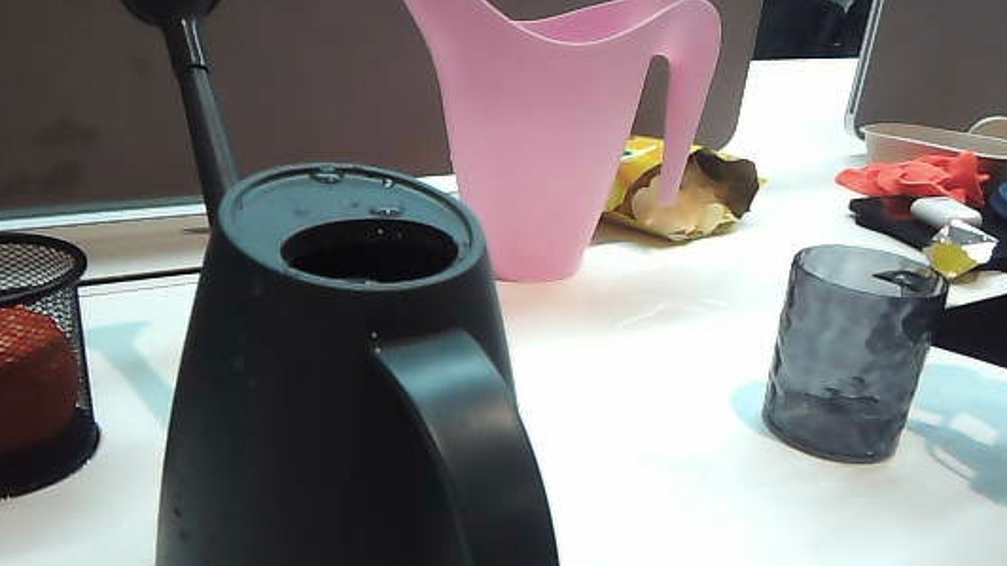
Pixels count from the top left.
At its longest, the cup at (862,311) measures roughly 11.8 cm.
